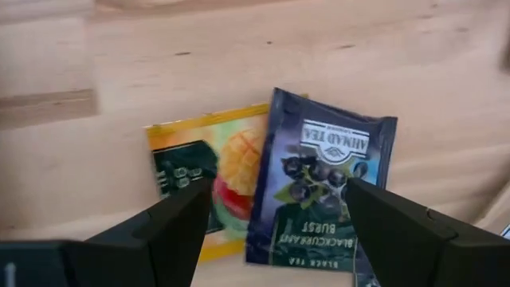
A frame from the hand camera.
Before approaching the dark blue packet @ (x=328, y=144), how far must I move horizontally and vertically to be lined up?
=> 0.022 metres to the right and 0.016 metres up.
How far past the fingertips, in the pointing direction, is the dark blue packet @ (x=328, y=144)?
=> About 0.014 metres.
